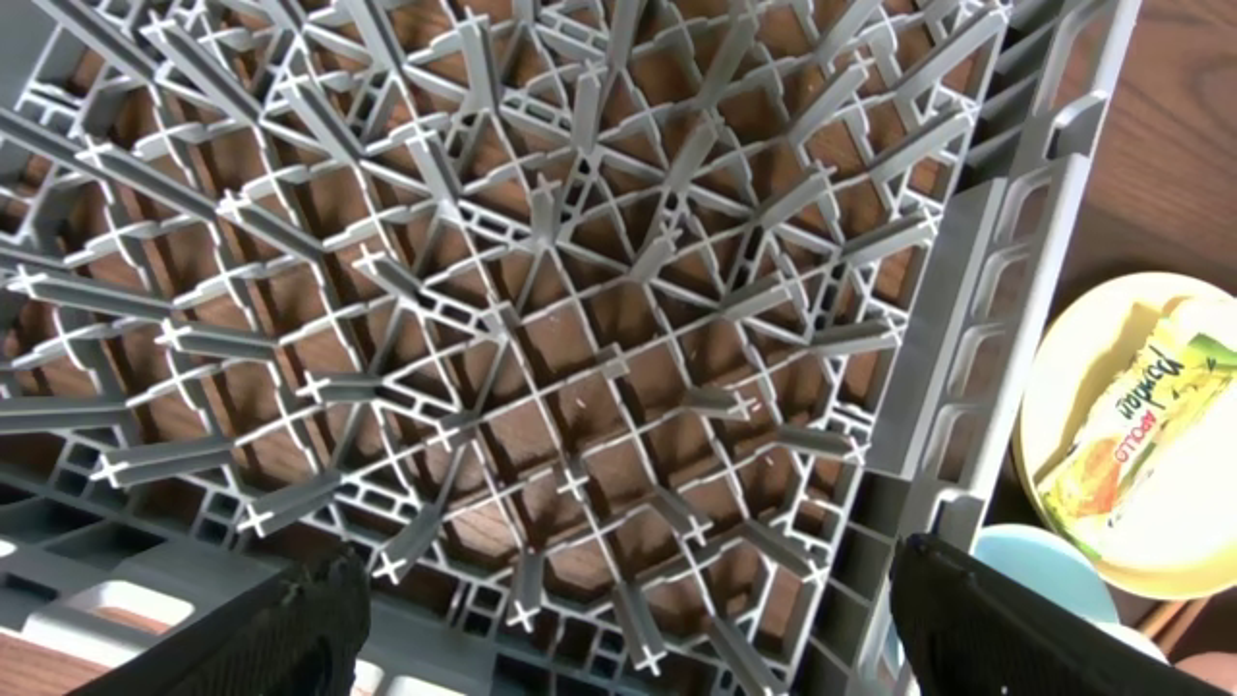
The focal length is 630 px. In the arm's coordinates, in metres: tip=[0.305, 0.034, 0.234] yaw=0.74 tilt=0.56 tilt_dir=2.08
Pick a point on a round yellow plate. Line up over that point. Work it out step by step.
Round yellow plate: pixel (1096, 331)
Going straight down, the gripper lands at: (553, 453)
Gap right in the picture ≈ 0.324 m
Gap up in the picture ≈ 0.072 m
Picture right, in the arm's axes = (cos(yaw), sin(yaw)) = (cos(0.74), sin(0.74)) = (0.738, 0.674)
Picture up, in the arm's axes = (-sin(yaw), cos(yaw)) = (-0.674, 0.738)
Move = gap right * picture right + gap up * picture up = 0.324 * (0.738, 0.674) + 0.072 * (-0.674, 0.738) = (0.191, 0.272) m
Target = tip + move = (0.305, 0.034) + (0.191, 0.272) = (0.496, 0.306) m
Distance to move = sqrt(0.191^2 + 0.272^2) = 0.332 m
Lined up already (within 0.02 m)? 0.332 >= 0.02, so no
